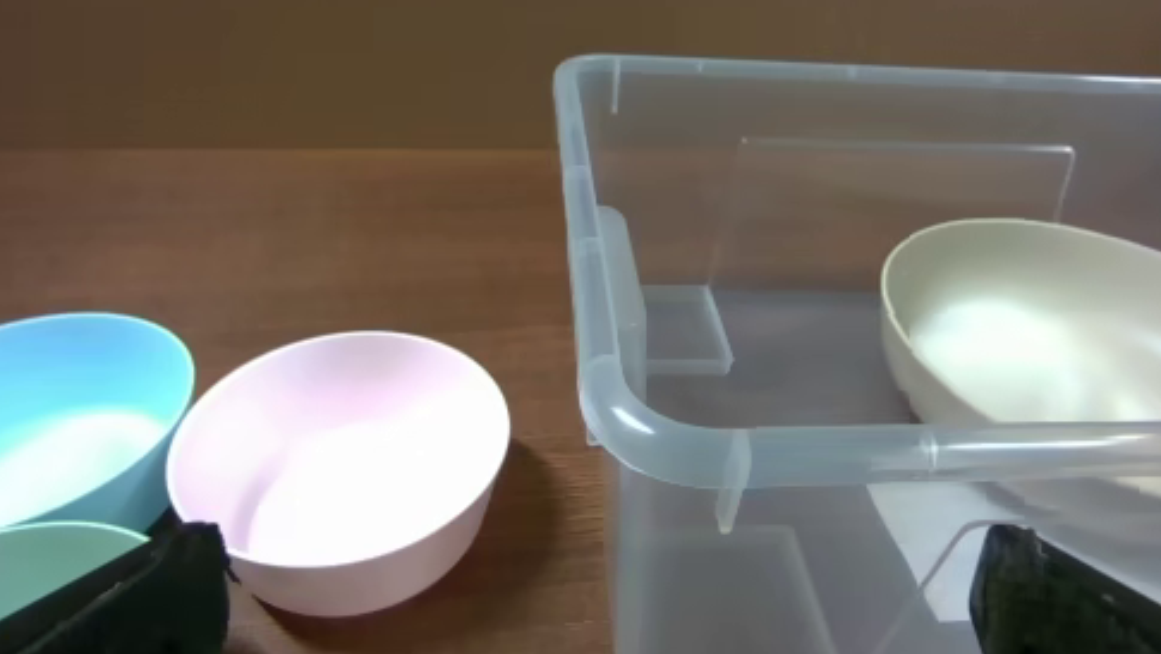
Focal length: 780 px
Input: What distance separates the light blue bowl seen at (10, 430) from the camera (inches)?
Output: Estimated at 12.9 in.
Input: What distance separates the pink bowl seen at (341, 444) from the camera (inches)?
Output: Estimated at 13.0 in.
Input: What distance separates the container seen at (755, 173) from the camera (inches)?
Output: Estimated at 16.1 in.
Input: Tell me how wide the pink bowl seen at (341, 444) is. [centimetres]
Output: 11.3 cm or so.
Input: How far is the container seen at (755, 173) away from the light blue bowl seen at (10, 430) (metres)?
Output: approx 0.362 m
